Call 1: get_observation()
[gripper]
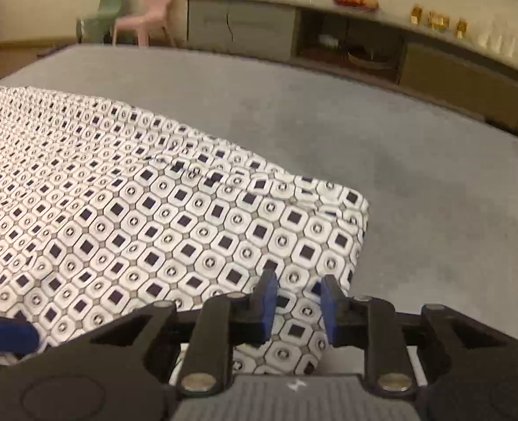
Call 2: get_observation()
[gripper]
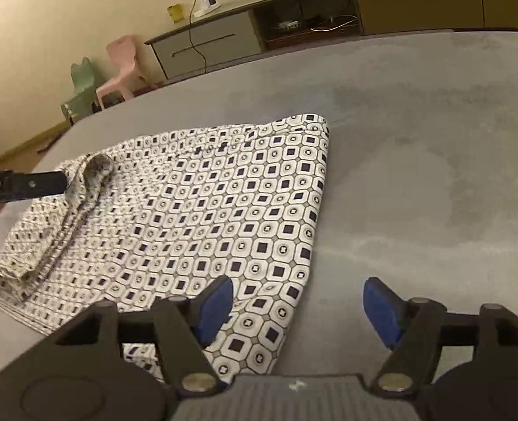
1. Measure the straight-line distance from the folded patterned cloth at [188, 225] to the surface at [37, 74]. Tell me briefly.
The distance is about 127.2 in.
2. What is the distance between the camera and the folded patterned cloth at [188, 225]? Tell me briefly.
About 11.1 in from the camera.
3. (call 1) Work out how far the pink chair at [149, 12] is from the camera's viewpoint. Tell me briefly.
73.3 in, roughly.
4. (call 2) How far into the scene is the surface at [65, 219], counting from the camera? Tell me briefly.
It's about 13.9 in away.
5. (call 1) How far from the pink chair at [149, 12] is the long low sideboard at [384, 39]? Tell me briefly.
About 59.9 in.
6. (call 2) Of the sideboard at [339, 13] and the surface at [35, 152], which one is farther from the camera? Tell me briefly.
The surface at [35, 152], it's more distant.
